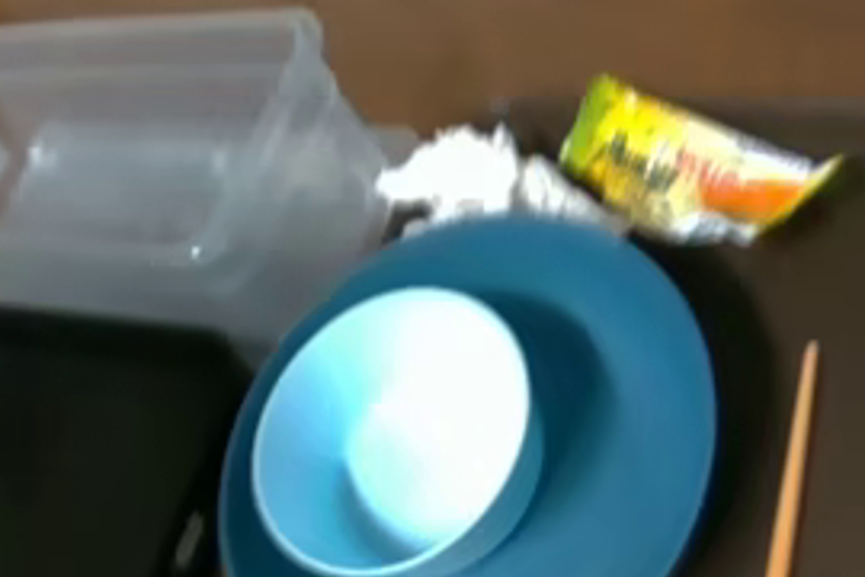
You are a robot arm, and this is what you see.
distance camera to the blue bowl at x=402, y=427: 45 centimeters
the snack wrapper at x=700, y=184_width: 5 centimeters
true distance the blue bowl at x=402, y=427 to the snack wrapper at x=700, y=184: 16 centimeters
